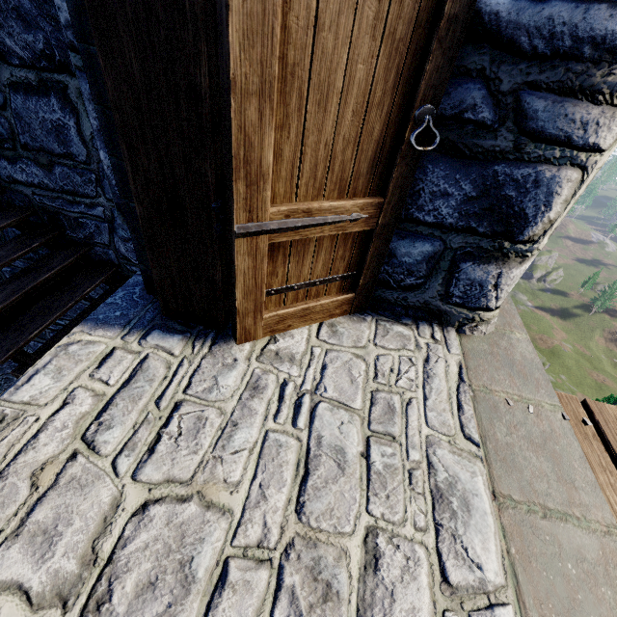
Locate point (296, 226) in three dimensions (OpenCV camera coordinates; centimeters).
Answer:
(-5, -33, 125)

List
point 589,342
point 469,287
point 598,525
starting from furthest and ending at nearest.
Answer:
point 589,342 > point 469,287 > point 598,525

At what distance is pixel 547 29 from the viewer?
1025mm

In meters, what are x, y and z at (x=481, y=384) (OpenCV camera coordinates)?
(0.92, 0.40, 1.65)

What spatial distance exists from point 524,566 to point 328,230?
1.43m

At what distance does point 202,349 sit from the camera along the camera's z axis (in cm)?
155

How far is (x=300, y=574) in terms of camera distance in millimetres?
958

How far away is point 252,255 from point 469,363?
1345 mm

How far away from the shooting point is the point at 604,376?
2190 inches

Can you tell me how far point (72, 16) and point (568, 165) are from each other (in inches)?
74.2

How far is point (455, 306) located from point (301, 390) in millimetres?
1033

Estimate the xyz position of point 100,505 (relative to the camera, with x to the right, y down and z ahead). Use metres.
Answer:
(-0.69, 0.66, 1.03)

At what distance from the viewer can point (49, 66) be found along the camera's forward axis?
2.91 m

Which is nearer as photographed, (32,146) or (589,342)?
(32,146)

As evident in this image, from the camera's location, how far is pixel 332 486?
1.16 metres

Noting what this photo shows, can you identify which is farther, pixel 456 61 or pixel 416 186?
pixel 416 186

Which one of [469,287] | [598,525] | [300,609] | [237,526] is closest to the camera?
[300,609]

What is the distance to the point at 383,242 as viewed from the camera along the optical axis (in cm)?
157

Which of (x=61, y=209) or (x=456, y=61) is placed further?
(x=61, y=209)

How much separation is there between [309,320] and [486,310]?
3.38 feet

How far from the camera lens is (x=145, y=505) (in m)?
1.04

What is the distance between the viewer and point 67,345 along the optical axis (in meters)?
1.47

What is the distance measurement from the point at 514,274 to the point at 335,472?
1342mm
